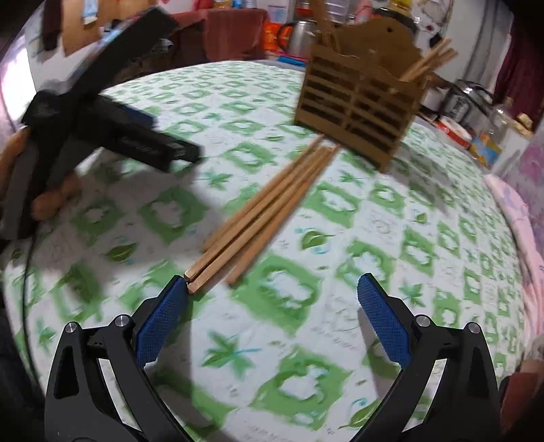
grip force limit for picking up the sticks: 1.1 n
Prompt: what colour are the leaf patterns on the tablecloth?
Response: green

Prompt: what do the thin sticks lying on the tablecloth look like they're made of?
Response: they look like they're made of wood.

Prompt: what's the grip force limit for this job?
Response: 1.1 n

Prompt: depth of the point at (319,295)
In metres, please. Answer in JSON.
Response: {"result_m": 0.124}

Prompt: What distance is the point at (260,266) from the camera at in metres? Answer in JSON.
Response: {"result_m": 0.131}

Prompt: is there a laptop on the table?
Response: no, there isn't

Prompt: hey which is further back, the chopsticks near (268,207) or the point at (440,213)
Answer in JSON.
Response: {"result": "point at (440,213)"}

